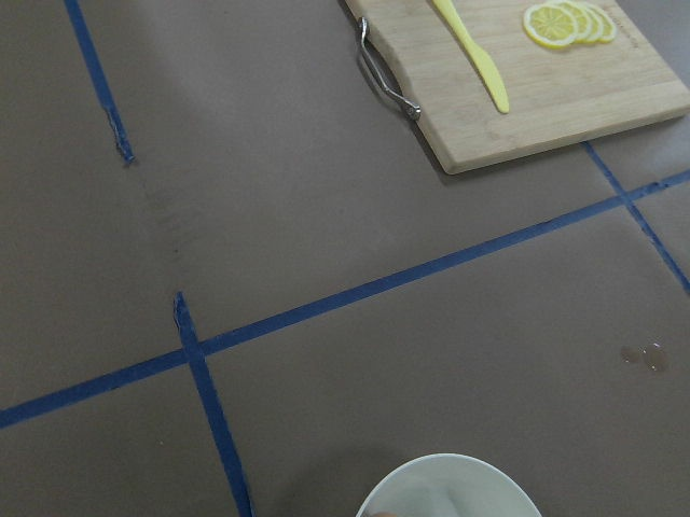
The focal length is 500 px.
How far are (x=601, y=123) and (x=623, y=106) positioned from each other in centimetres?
4.5

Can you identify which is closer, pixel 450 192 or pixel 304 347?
pixel 304 347

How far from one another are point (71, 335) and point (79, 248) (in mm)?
58

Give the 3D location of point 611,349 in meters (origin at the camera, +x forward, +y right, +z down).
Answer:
(0.389, 0.207, 0.069)

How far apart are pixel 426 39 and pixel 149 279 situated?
1.080 feet

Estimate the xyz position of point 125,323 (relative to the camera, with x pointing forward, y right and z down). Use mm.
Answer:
(309, -136, 38)

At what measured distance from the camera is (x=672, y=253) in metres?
0.448

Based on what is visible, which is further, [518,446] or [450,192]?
[450,192]

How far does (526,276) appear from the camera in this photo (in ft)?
1.309

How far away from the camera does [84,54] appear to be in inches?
15.26

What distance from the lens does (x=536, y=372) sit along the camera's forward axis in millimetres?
365

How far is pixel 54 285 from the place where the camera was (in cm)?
30.9

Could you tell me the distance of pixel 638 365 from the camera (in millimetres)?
389

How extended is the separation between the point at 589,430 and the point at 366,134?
0.930ft

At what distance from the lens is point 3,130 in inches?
13.56

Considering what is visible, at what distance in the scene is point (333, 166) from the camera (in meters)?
0.399

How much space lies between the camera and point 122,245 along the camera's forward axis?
0.330m

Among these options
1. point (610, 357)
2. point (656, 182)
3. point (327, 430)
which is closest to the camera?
point (327, 430)

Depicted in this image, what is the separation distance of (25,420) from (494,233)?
345 mm

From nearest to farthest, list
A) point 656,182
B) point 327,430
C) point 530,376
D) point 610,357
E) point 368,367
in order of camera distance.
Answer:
1. point 327,430
2. point 368,367
3. point 530,376
4. point 610,357
5. point 656,182

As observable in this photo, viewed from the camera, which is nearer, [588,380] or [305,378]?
[305,378]

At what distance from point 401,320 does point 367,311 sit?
0.026m

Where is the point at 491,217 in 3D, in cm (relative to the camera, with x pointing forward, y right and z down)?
(41.6, 12.1, -3.7)
